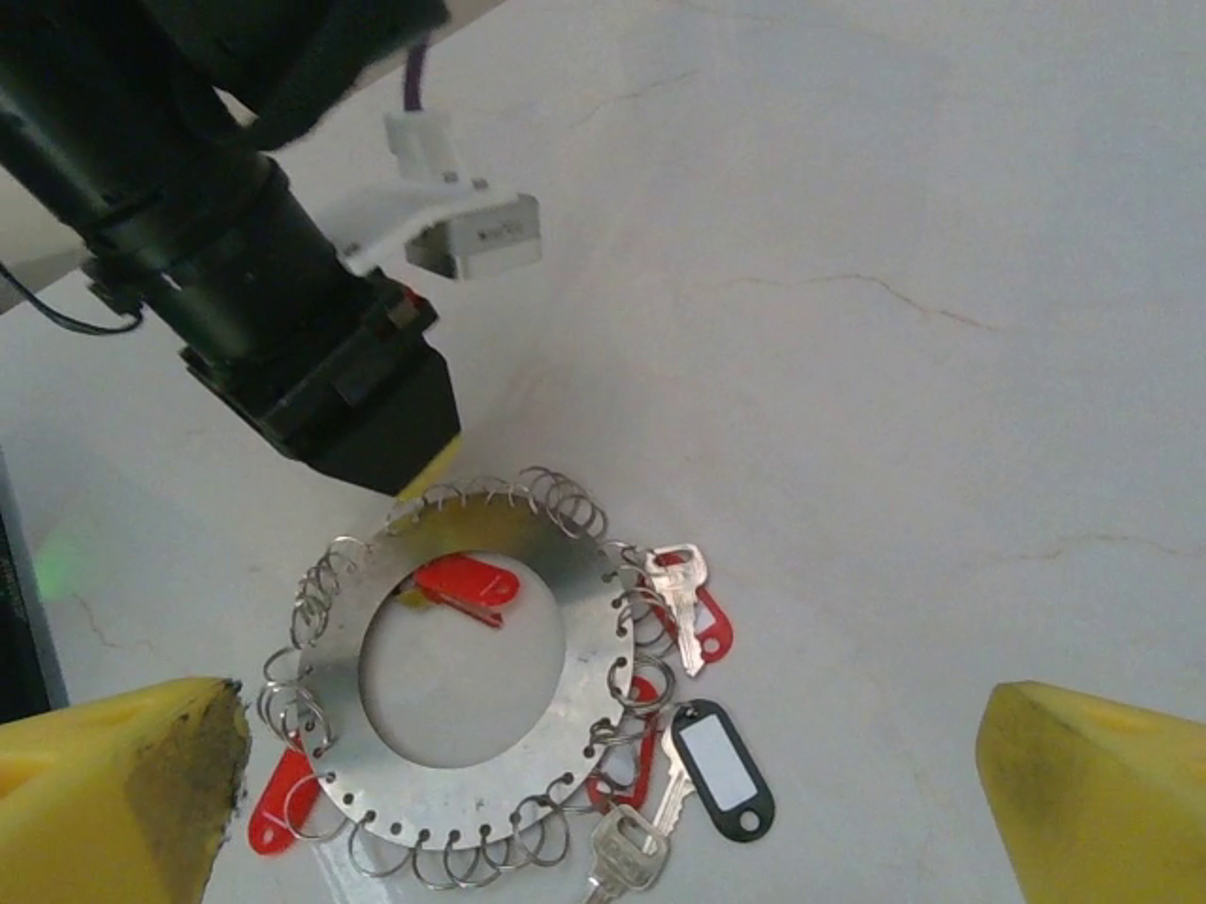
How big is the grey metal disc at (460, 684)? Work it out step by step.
Real size: about 13.6 cm
Opposite edges: (385, 836), (546, 515)
Apparent size = sqrt((546 - 385)^2 + (836 - 515)^2) = 359 px
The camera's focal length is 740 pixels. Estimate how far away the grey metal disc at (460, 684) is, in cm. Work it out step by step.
Depth = focal length * real size / apparent size = 740 * 13.6 / 359 = 28.0 cm
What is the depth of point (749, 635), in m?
0.279
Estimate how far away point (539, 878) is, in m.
0.251
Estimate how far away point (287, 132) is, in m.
0.195
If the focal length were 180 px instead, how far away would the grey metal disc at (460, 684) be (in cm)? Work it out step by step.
Depth = focal length * real size / apparent size = 180 * 13.6 / 359 = 6.8 cm
